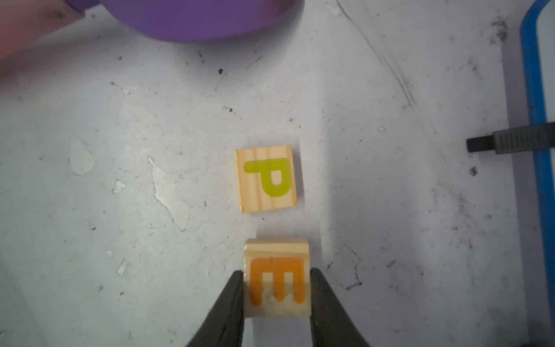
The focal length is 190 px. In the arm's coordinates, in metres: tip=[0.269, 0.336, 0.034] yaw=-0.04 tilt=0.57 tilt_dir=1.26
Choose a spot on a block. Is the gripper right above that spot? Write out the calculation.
Block: pixel (276, 277)
Going straight down, the gripper lands at: (275, 281)
Gap right in the image ≈ -0.001 m
Gap up in the image ≈ 0.005 m
Image right, in the arm's axes = (cos(yaw), sin(yaw)) = (cos(-0.04), sin(-0.04)) = (0.999, -0.040)
Image up, in the arm's axes = (-sin(yaw), cos(yaw)) = (0.040, 0.999)
Move = gap right * image right + gap up * image up = -0.001 * (0.999, -0.040) + 0.005 * (0.040, 0.999) = (-0.001, 0.005) m
Target = tip + move = (0.269, 0.336) + (-0.001, 0.005) = (0.268, 0.341) m
Length of the move = sqrt((-0.001)^2 + 0.005^2) = 0.005 m
Lined up (within 0.02 m)? 0.005 < 0.02, so yes
